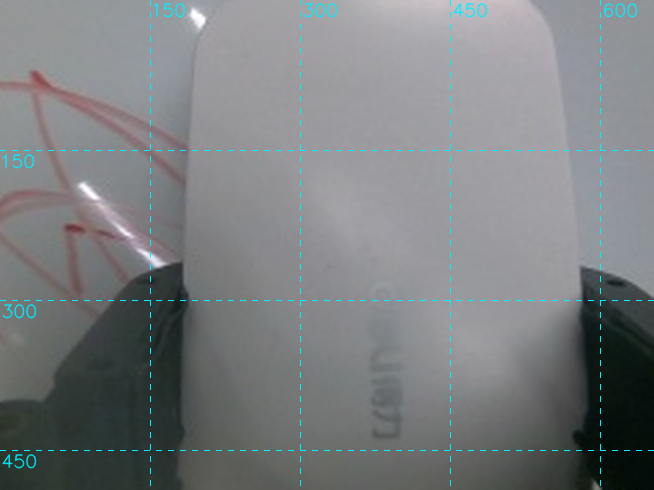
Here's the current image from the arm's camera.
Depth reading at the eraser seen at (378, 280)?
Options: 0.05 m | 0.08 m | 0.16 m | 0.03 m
0.08 m
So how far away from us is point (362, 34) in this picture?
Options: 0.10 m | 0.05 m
0.10 m
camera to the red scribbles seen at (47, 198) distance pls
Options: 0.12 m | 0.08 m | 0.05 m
0.12 m
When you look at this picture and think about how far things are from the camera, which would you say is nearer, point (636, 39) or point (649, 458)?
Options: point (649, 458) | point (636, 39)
point (649, 458)
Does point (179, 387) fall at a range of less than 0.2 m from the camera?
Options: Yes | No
Yes
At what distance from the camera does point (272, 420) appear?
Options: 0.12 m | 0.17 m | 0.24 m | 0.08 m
0.08 m
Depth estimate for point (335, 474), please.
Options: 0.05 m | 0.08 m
0.08 m
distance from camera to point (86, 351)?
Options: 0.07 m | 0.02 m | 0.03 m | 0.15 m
0.07 m
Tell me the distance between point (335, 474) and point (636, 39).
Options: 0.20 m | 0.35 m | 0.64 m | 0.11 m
0.11 m
